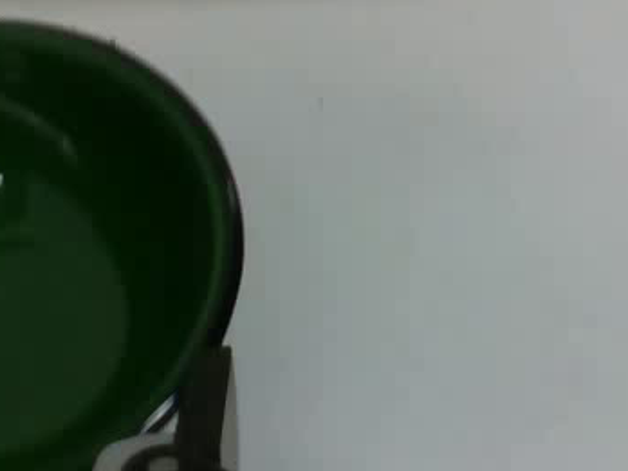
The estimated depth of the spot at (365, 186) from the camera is 0.346 m.
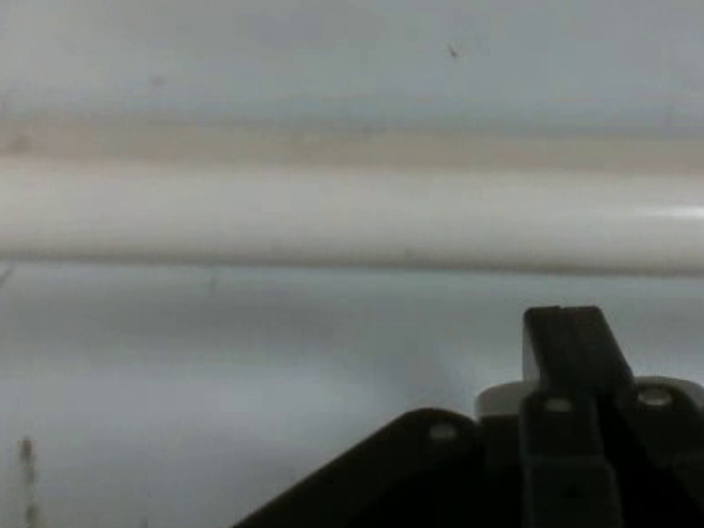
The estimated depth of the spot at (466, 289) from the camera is 0.238 m.
